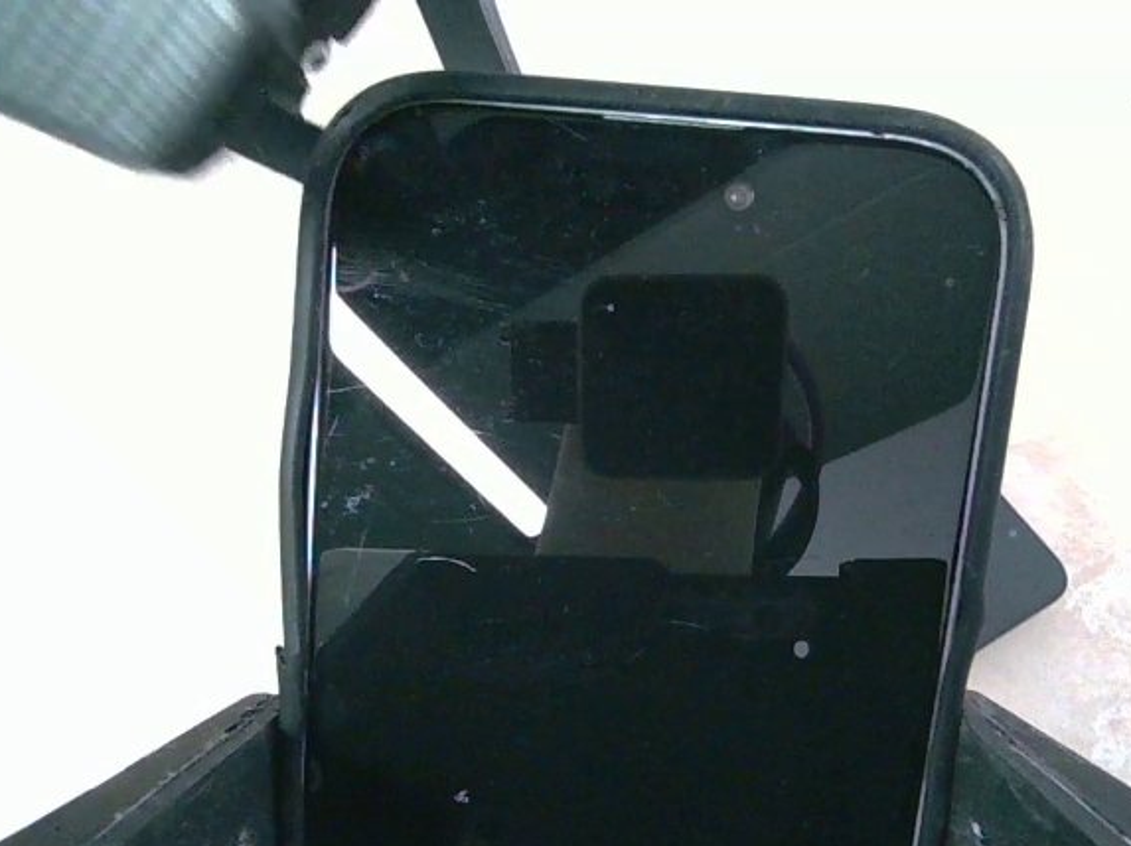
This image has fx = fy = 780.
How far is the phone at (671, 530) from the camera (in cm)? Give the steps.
Real size ≈ 7.5 cm
Endpoints: (284, 499), (984, 556)
Apparent size = sqrt((984 - 284)^2 + (556 - 499)^2) = 702 px
Distance = focal length * real size / apparent size = 780 * 7.5 / 702 = 8.3 cm
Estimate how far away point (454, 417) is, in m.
0.081
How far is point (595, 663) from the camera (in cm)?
8.3
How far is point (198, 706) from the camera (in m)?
0.269
